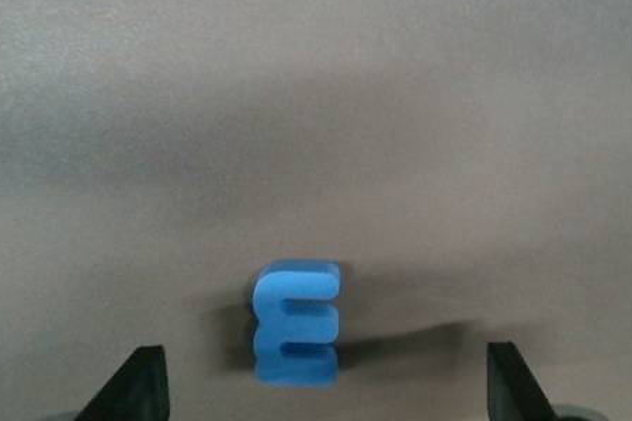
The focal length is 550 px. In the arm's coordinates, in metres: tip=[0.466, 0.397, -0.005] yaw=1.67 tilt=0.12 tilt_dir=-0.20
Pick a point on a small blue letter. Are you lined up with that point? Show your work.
Small blue letter: at (297, 333)
Going straight down, the gripper lands at: (328, 351)
Error right in the picture ≈ -0.008 m
Error up in the picture ≈ 0.011 m
Picture right, in the arm's axes = (cos(yaw), sin(yaw)) = (cos(1.67), sin(1.67)) = (-0.099, 0.995)
Picture up, in the arm's axes = (-sin(yaw), cos(yaw)) = (-0.995, -0.099)
Move = error right × picture right + error up × picture up = -0.008 × (-0.099, 0.995) + 0.011 × (-0.995, -0.099) = (-0.010, -0.009) m
Target = tip + move = (0.466, 0.397) + (-0.010, -0.009) = (0.456, 0.388) m
Length of the move = √((-0.010)² + (-0.009)²) = 0.013 m
Lined up (within 0.02 m)? 0.013 < 0.02, so yes
